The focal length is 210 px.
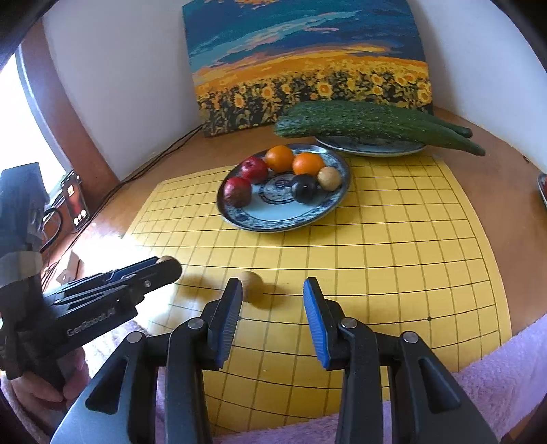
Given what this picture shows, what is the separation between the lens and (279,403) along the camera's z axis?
0.335 feet

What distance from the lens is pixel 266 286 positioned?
16.4cm

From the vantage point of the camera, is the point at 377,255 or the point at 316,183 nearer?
the point at 377,255

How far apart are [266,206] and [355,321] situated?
0.161 meters

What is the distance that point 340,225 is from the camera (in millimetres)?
184

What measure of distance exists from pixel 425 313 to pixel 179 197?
1.066 ft

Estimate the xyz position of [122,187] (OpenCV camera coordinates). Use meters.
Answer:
(-0.398, -0.110, 0.437)

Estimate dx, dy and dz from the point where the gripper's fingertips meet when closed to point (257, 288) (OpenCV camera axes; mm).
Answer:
(-13, 5, 16)

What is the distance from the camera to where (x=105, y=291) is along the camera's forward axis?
87 millimetres

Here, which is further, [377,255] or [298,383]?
[377,255]

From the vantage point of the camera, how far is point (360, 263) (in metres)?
0.154

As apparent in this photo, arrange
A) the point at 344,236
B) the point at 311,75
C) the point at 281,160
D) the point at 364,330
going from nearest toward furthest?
1. the point at 364,330
2. the point at 344,236
3. the point at 281,160
4. the point at 311,75

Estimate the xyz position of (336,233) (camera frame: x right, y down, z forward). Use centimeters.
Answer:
(5.5, 0.4, 17.9)

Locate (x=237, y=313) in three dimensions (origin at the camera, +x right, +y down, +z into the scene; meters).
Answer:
(-0.018, 0.042, 0.099)

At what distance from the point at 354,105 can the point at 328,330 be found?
0.271 m

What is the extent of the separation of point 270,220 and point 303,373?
138mm

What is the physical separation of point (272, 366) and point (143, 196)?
37.4cm

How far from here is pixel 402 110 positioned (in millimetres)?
200

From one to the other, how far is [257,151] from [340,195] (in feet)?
0.612

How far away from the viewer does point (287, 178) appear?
241 mm

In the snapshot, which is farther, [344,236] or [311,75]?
[311,75]

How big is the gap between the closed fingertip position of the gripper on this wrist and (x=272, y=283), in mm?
36

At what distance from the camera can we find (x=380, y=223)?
0.567 feet

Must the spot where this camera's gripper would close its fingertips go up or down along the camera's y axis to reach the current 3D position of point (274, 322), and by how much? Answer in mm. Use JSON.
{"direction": "down", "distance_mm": 32}

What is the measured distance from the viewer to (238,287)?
0.360 ft

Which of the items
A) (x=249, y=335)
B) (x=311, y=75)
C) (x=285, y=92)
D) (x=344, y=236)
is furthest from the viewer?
(x=285, y=92)

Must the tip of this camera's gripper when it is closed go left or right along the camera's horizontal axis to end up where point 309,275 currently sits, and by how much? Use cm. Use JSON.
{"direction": "right", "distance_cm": 2.7}
